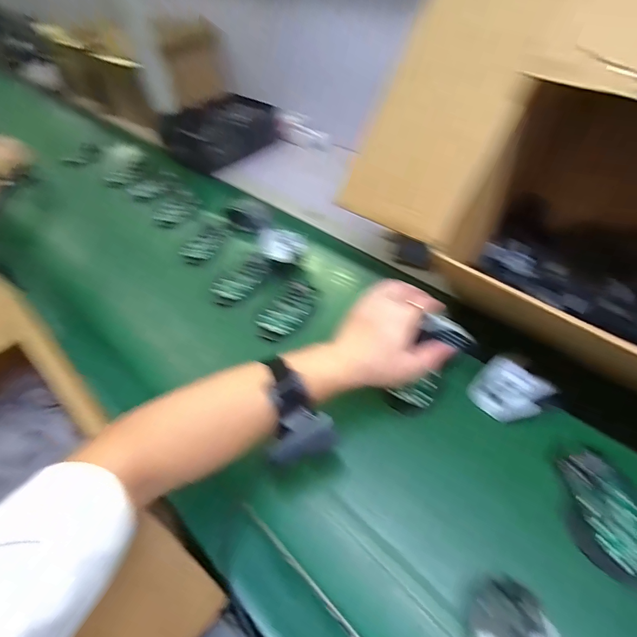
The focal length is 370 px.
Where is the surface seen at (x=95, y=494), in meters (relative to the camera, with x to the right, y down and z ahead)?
(-0.151, 0.119, 0.248)

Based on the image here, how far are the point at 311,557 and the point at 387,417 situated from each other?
6.68 inches

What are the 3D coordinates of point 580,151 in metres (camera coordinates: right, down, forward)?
(0.341, -0.218, 0.477)

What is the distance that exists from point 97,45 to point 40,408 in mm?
1000

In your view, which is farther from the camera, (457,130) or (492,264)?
(492,264)

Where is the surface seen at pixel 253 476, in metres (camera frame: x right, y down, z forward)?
(-0.071, 0.173, 0.400)

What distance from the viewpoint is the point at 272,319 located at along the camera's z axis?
1.758 ft

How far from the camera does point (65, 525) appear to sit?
230mm

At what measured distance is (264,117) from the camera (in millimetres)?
848

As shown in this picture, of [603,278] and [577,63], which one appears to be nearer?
[577,63]

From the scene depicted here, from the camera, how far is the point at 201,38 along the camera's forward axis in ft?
2.707

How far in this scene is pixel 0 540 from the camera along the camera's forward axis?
0.210 meters

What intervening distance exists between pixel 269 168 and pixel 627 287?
0.711 m

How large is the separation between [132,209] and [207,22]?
44.7cm

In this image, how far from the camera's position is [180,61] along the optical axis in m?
0.839

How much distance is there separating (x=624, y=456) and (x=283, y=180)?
774 millimetres

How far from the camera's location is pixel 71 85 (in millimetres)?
1159

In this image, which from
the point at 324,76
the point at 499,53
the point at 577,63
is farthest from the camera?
the point at 324,76

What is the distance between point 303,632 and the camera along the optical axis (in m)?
0.330

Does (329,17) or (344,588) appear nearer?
(344,588)

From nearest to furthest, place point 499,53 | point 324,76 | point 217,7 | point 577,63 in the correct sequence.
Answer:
1. point 577,63
2. point 499,53
3. point 217,7
4. point 324,76

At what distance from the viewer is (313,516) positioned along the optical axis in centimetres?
39.7

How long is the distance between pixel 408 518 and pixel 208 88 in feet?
3.289
